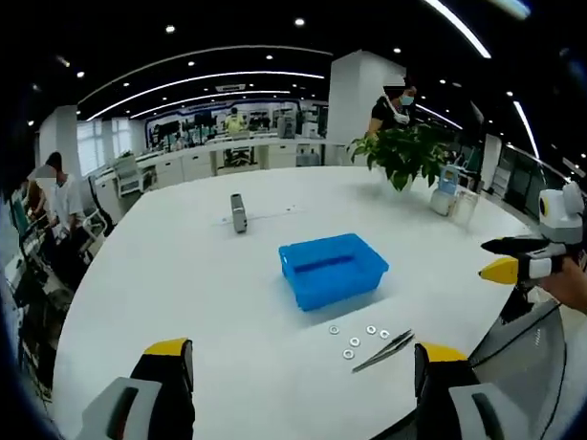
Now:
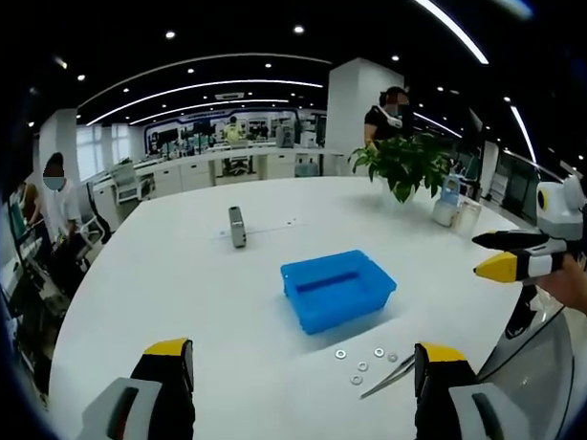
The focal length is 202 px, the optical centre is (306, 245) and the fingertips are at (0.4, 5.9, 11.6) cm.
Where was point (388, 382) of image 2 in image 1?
[379, 358]
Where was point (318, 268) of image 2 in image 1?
[315, 250]
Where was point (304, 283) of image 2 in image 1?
[301, 264]
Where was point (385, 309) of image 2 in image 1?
[378, 289]
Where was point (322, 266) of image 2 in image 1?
[319, 248]
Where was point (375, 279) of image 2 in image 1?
[369, 261]
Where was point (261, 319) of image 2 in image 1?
[260, 299]
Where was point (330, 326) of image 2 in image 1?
[325, 304]
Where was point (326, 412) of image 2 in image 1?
[319, 386]
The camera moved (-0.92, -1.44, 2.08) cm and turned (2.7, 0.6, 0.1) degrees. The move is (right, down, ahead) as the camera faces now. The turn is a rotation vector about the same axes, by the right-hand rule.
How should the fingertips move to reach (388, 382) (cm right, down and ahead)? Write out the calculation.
In image 1: (379, 358)
Lens distortion: too large to triangulate
Depth ≈ 21.1 cm
Right of the camera ≈ 11.0 cm
Down from the camera ≈ 18.5 cm
From the fingertips = (right, down, depth) − fingertips = (11.0, 18.5, 21.1) − (0.4, 5.9, 11.6) = (10.6, 12.6, 9.5) cm
Is that point where the fingertips would close? no
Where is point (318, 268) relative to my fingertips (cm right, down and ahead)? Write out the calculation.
In image 1: (315, 250)
Lens distortion: small
Corrected for the turn = (315, 250) rotated by (-2.7, -0.6, -0.1) degrees = (313, 260)
Shift in y = 260 − 268 = -8 px, too small to triangulate
Depth ≈ 36.7 cm
Right of the camera = (x − centre x) × depth / focal length = (318 − 306) × 36.7 / 202 = 2.2 cm
Down from the camera = (y − centre y) × depth / focal length = (268 − 245) × 36.7 / 202 = 4.2 cm
From the fingertips = (right, down, depth) − fingertips = (2.2, 4.2, 36.7) − (0.4, 5.9, 11.6) = (1.8, -1.7, 25.1) cm
Is that point where the fingertips would close? no
